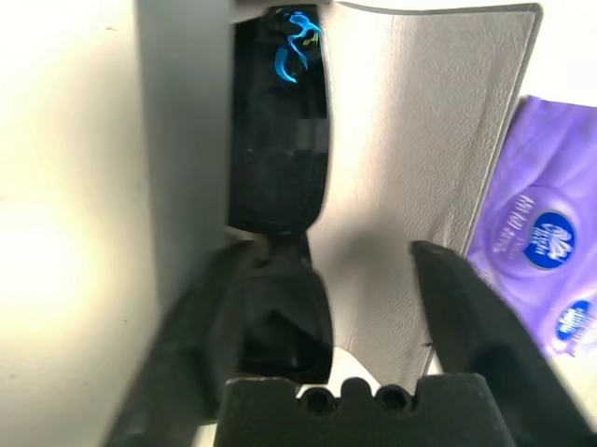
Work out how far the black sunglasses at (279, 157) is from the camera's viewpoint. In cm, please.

Roughly 11.6 cm.

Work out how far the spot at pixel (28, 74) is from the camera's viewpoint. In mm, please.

It's roughly 95 mm from the lens.

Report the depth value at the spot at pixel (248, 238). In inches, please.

Looks like 4.9 in.

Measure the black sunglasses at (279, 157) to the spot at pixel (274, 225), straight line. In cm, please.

Straight line: 2.3 cm.

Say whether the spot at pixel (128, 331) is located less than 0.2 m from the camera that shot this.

yes

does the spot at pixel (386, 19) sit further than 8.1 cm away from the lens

yes

